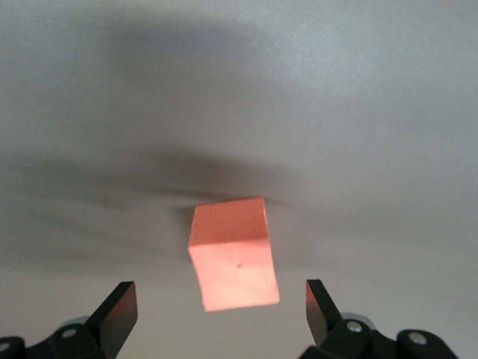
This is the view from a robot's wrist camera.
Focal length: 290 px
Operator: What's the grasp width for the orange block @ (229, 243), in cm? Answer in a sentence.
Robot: The width of the orange block @ (229, 243) is 5.7 centimeters.
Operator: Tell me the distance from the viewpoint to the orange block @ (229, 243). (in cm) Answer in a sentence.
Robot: Measured from the camera, the orange block @ (229, 243) is 20.4 centimeters away.
